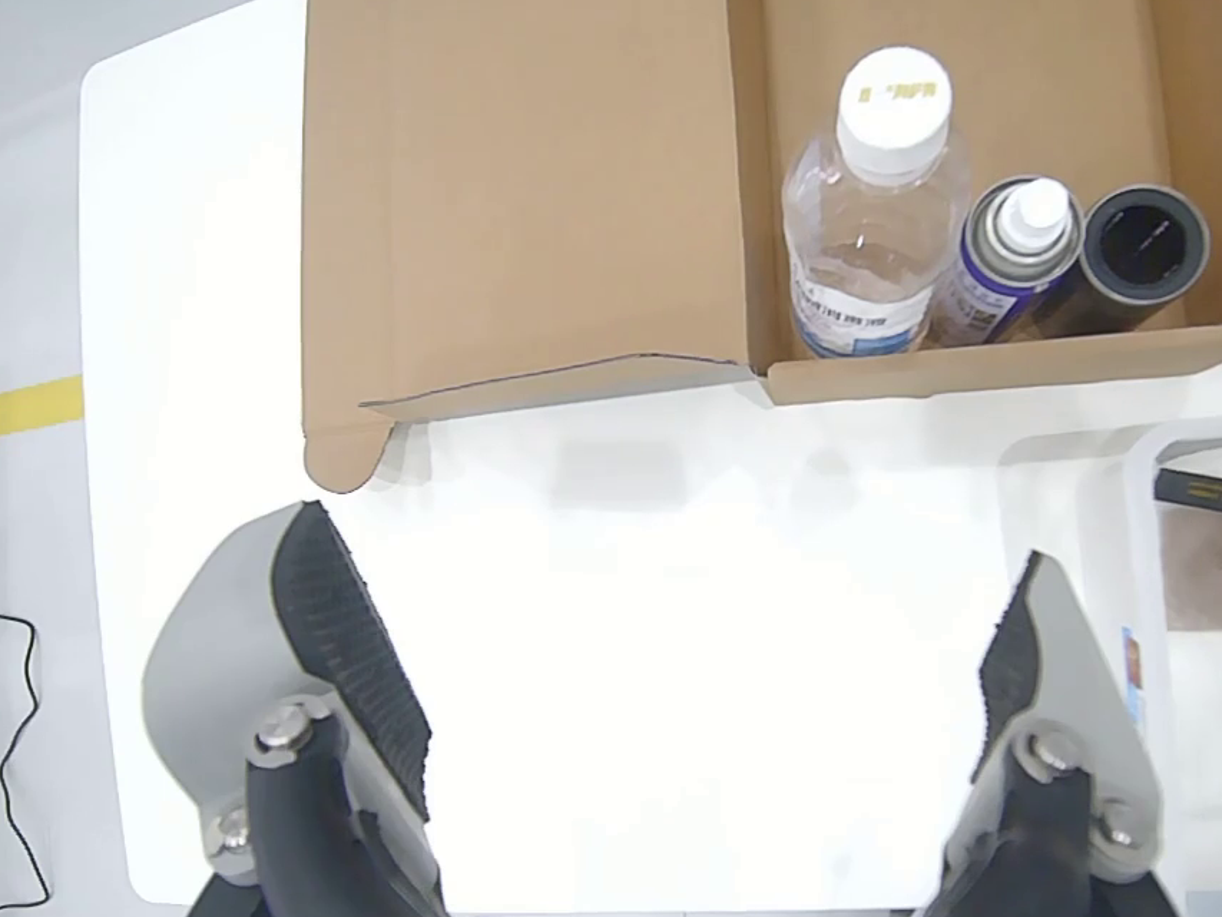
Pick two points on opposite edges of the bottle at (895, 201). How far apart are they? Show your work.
Real size ~ 6.3 cm
Edges: (784, 201), (969, 201)
Apparent size = 969 - 784 = 185 px
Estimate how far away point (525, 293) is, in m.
0.349
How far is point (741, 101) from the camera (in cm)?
32.0
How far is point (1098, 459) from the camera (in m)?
0.340
